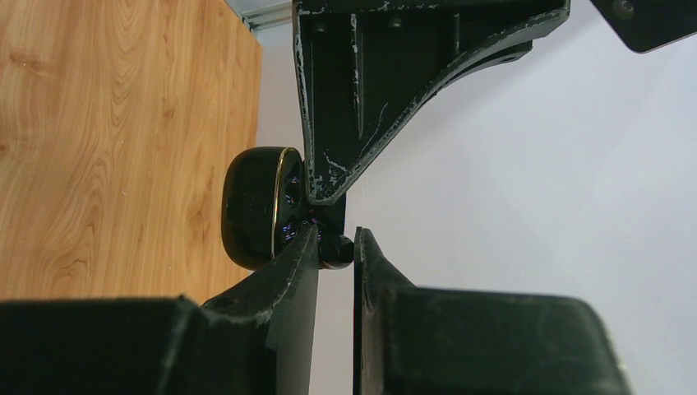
In the actual world, the surface at (383, 33) is how far from the surface at (417, 355)? A rough figure will do.
0.13 m.
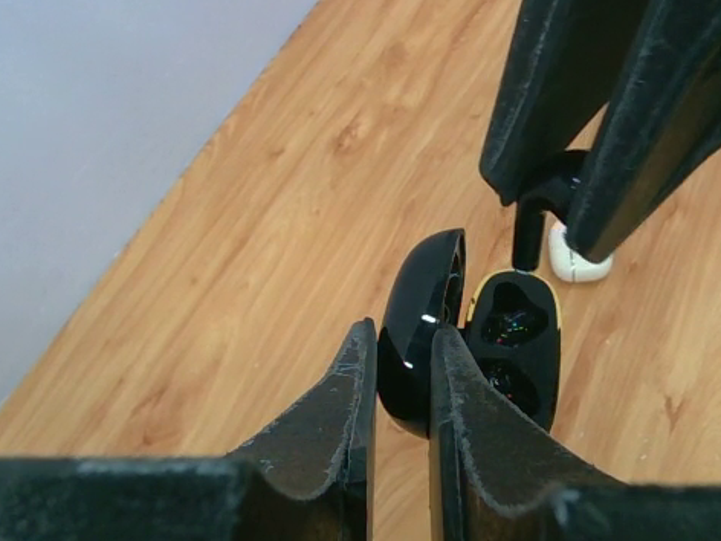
In the actual world, the surface at (269, 459) is how far from the surface at (220, 66)? A rough figure will do.
0.66 m.
